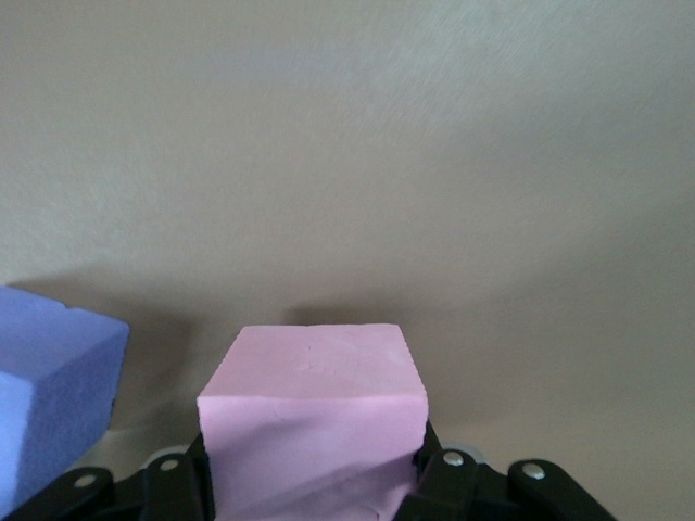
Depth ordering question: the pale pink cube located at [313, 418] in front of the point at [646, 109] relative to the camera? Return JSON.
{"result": true}
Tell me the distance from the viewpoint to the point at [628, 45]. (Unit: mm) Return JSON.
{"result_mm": 171}
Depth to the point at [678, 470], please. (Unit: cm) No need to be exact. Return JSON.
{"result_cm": 21}
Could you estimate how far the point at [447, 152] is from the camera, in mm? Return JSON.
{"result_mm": 179}
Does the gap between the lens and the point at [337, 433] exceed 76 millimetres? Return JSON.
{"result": true}
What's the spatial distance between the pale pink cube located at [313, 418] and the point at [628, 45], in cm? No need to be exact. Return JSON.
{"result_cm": 19}
